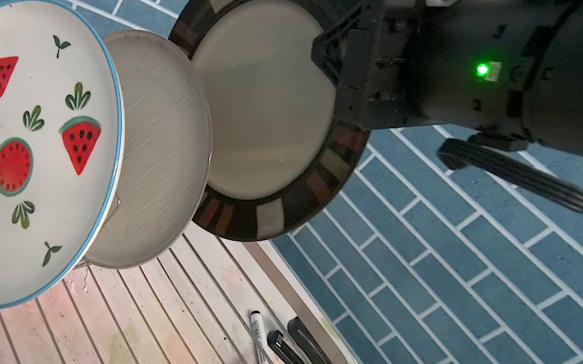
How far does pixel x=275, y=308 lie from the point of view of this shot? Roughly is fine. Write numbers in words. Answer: Fifty-four centimetres.
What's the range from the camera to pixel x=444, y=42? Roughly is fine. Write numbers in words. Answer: Eighteen centimetres.
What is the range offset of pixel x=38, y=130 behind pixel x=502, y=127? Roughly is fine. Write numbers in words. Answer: Six centimetres.
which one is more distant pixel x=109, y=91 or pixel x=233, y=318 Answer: Pixel x=233, y=318.
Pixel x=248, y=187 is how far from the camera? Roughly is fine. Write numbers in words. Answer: Thirty-one centimetres.
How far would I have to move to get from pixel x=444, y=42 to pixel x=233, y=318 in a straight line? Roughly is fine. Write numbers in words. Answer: Thirty-eight centimetres.
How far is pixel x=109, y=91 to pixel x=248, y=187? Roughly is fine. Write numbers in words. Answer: Fourteen centimetres.
